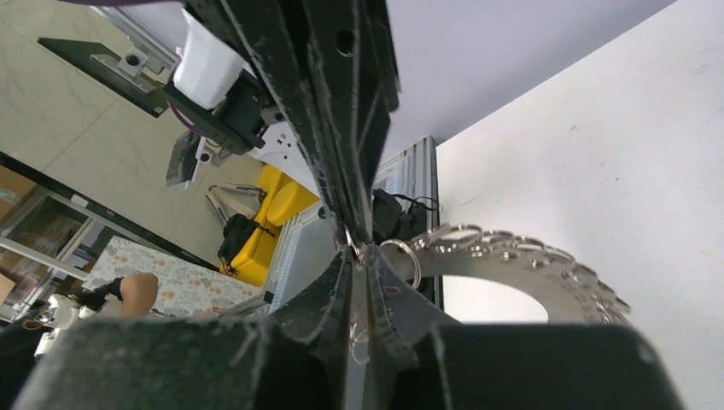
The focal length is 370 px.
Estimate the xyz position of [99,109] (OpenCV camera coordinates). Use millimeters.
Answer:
(-1785, -668, 2476)

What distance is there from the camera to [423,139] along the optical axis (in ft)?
2.892

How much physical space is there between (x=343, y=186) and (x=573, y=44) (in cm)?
69.8

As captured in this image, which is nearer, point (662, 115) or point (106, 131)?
point (662, 115)

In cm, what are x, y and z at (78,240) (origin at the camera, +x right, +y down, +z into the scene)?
(-179.7, 20.4, 231.3)

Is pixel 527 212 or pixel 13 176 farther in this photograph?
pixel 13 176

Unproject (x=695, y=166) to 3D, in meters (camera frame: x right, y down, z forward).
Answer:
(0.378, -0.047, 0.414)

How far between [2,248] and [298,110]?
2.722 metres

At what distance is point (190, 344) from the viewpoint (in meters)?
0.032

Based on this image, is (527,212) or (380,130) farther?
(527,212)

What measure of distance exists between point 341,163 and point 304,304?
75 millimetres

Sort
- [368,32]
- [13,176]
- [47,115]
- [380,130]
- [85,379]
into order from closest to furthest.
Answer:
[85,379], [368,32], [380,130], [13,176], [47,115]

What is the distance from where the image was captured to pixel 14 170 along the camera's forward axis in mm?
2100

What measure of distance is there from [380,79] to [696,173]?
0.434 m

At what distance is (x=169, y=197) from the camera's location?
2633 millimetres

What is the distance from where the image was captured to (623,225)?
0.434m

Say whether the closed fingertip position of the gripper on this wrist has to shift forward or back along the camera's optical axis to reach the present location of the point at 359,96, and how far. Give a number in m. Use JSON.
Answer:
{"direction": "forward", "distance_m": 0.019}

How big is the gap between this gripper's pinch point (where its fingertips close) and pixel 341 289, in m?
0.051

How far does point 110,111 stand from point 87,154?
1.176 feet

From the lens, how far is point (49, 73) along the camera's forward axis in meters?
2.348

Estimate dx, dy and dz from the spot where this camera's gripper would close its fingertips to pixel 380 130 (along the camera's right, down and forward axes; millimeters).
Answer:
(10, -57, 38)

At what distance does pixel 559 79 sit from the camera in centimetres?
66.2

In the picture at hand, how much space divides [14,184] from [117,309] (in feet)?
5.728

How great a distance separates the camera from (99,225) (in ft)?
7.881

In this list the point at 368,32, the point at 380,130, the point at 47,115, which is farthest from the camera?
the point at 47,115

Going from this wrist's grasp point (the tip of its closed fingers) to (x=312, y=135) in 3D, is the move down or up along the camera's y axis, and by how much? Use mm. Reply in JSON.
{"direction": "up", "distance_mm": 47}

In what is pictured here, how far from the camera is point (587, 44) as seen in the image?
2.138 feet
